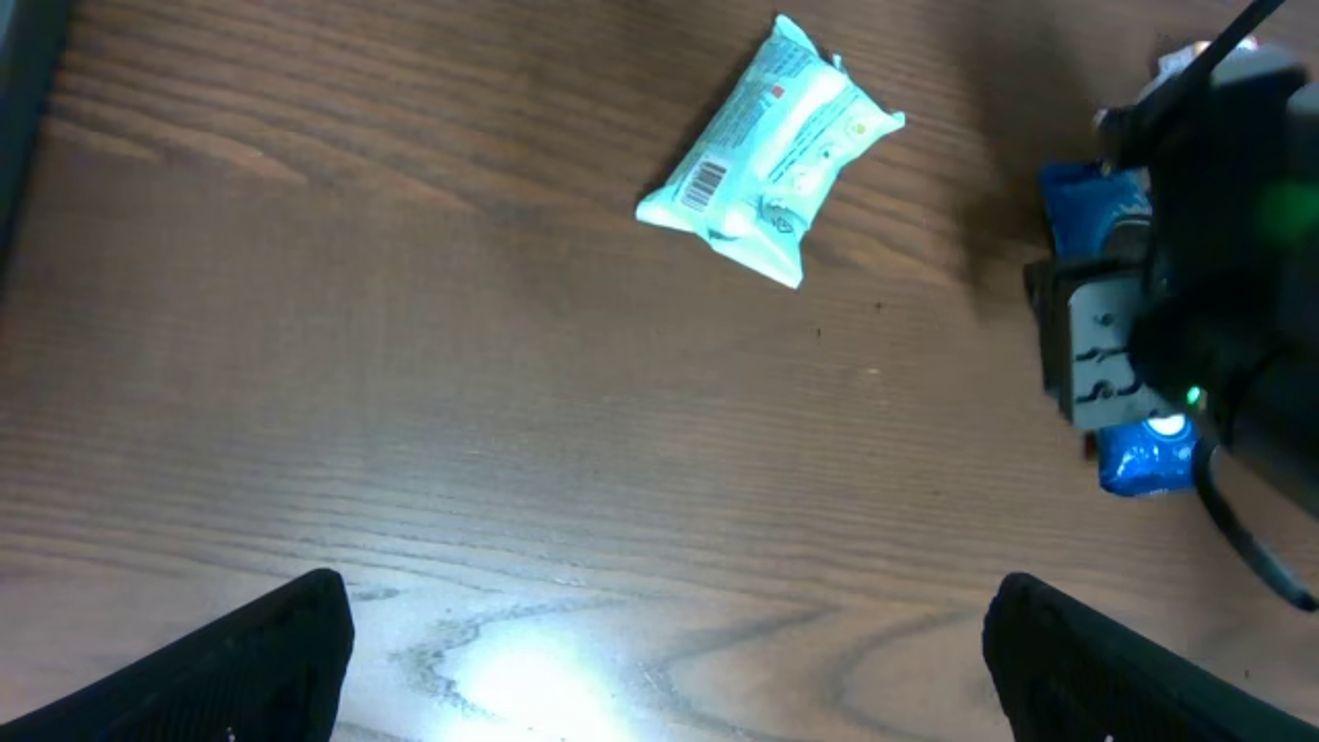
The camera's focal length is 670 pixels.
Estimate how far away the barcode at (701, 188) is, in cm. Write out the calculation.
Physical size ≈ 2.3 cm
Edges: (693, 206), (715, 162)
Apparent size = sqrt((715 - 693)^2 + (206 - 162)^2) = 49 px
Distance = focal length * physical size / apparent size = 670 * 2.3 / 49 = 31.4 cm
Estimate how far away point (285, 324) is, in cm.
30.0
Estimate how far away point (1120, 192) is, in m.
0.359
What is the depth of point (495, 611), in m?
0.319
